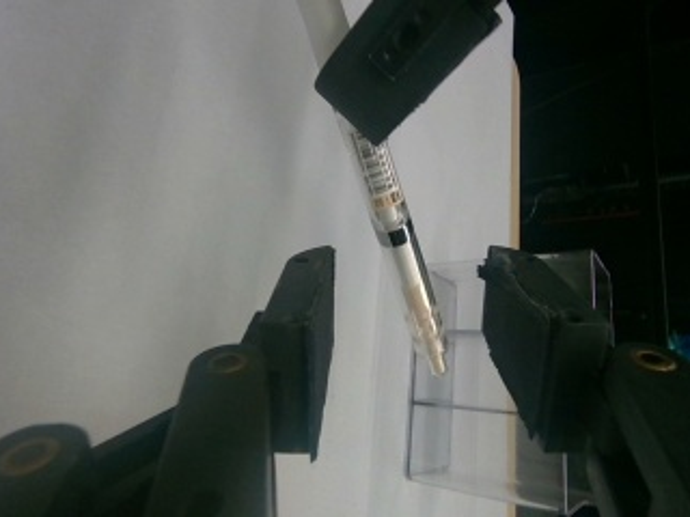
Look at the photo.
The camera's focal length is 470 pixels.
how far the pen at x=399, y=244 from the spot at pixel x=374, y=352
Answer in mm. Number only.
120
How far do you reckon the spot at pixel x=14, y=356 is from the spot at pixel x=115, y=132 (mm)? Number only.
68
I'd like the distance from the camera to the pen at x=399, y=244. Answer in mm. Number only.
137
How far does the spot at pixel x=544, y=214 lie from the point of view of this shot (mm)? Number only.
1929
Find how much deeper the spot at pixel x=374, y=352 is than the spot at pixel x=115, y=132 in this image. Answer in mm. Number only.
101
Give me the difference in range between the spot at pixel x=503, y=410 and the spot at pixel x=14, y=356, the first being farther. Answer in mm. Number only.
115
